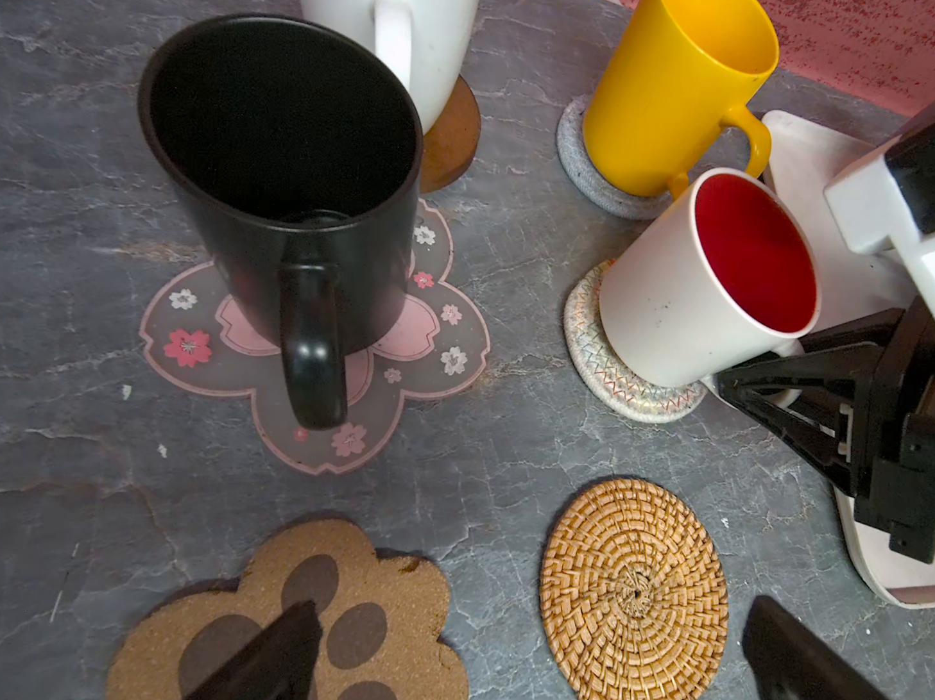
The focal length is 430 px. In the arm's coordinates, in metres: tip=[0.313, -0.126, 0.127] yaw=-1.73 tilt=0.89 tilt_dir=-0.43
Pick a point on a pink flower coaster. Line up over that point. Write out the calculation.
Pink flower coaster: at (205, 349)
Spot straight below the gripper: (449, 594)
Error right in the image ~ -0.116 m
Error up in the image ~ 0.098 m
Image right, in the arm's axes = (cos(yaw), sin(yaw)) = (cos(-1.73), sin(-1.73)) = (-0.159, -0.987)
Image up, in the arm's axes = (-sin(yaw), cos(yaw)) = (0.987, -0.159)
Move = error right * image right + error up * image up = -0.116 * (-0.159, -0.987) + 0.098 * (0.987, -0.159) = (0.115, 0.099) m
Target = tip + move = (0.313, -0.126) + (0.115, 0.099) = (0.428, -0.027) m
Distance to move = sqrt(0.115**2 + 0.099**2) = 0.152 m
Lined up before the move (within 0.02 m)? 0.152 >= 0.02, so no
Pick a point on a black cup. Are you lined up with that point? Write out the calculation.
Black cup: at (282, 124)
Spot straight below the gripper: (449, 594)
Error right in the image ~ -0.087 m
Error up in the image ~ 0.168 m
Image right, in the arm's axes = (cos(yaw), sin(yaw)) = (cos(-1.73), sin(-1.73)) = (-0.159, -0.987)
Image up, in the arm's axes = (-sin(yaw), cos(yaw)) = (0.987, -0.159)
Move = error right * image right + error up * image up = -0.087 * (-0.159, -0.987) + 0.168 * (0.987, -0.159) = (0.180, 0.059) m
Target = tip + move = (0.313, -0.126) + (0.180, 0.059) = (0.493, -0.067) m
Distance to move = sqrt(0.180**2 + 0.059**2) = 0.189 m
Lined up (within 0.02 m)? 0.189 >= 0.02, so no
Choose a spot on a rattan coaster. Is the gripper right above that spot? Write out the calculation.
Rattan coaster: at (633, 578)
Spot straight below the gripper: (449, 594)
Error right in the image ~ 0.094 m
Error up in the image ~ 0.005 m
Image right, in the arm's axes = (cos(yaw), sin(yaw)) = (cos(-1.73), sin(-1.73)) = (-0.159, -0.987)
Image up, in the arm's axes = (-sin(yaw), cos(yaw)) = (0.987, -0.159)
Move = error right * image right + error up * image up = 0.094 * (-0.159, -0.987) + 0.005 * (0.987, -0.159) = (-0.010, -0.094) m
Target = tip + move = (0.313, -0.126) + (-0.010, -0.094) = (0.303, -0.220) m
Distance to move = sqrt((-0.010)**2 + (-0.094)**2) = 0.095 m
Lined up (within 0.02 m)? 0.095 >= 0.02, so no
